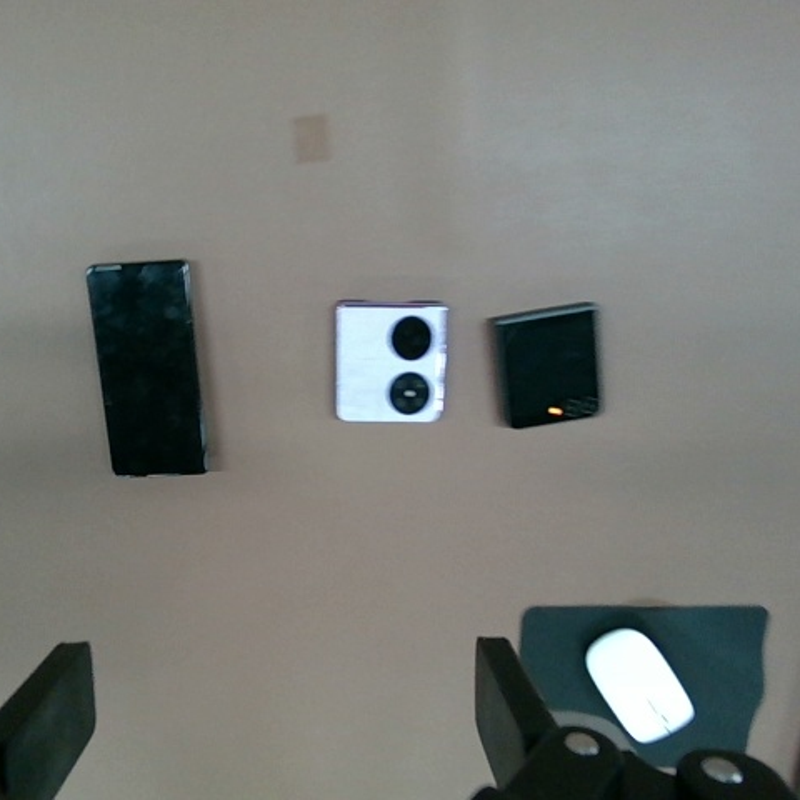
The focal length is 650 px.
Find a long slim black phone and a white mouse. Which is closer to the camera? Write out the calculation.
Long slim black phone: at (140, 300), depth ~ 45.3 cm
White mouse: at (635, 682), depth ~ 51.6 cm
Comparison: 45.3 < 51.6
Closer: long slim black phone
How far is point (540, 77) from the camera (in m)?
0.426
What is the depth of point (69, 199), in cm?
44.2
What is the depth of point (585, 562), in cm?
51.2
